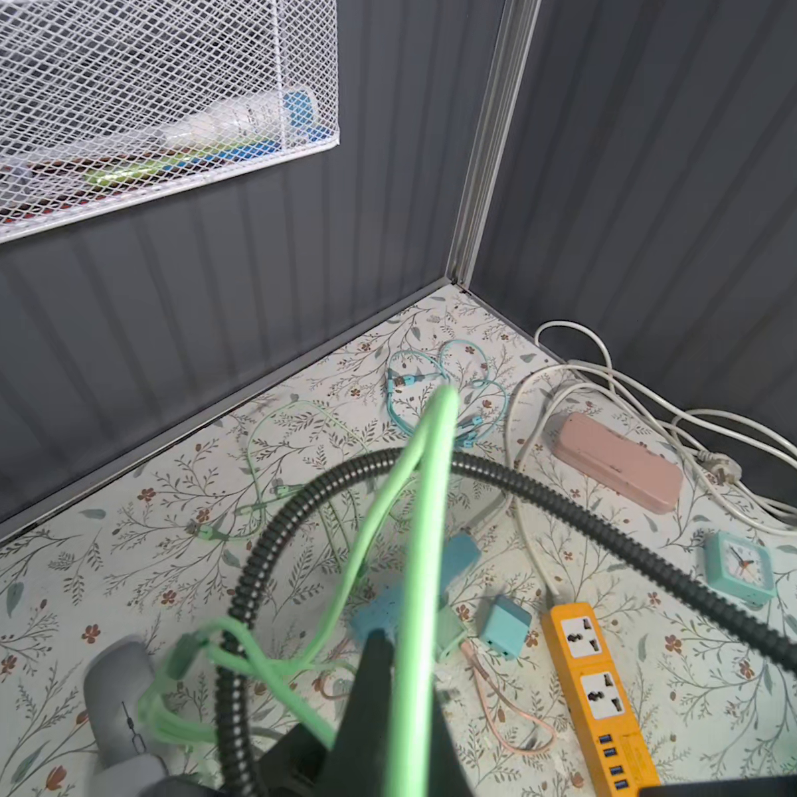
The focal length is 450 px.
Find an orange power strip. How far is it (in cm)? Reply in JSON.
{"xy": [621, 768], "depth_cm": 40.2}
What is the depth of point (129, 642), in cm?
44.8
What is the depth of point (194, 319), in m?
0.55
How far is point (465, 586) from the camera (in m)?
0.52
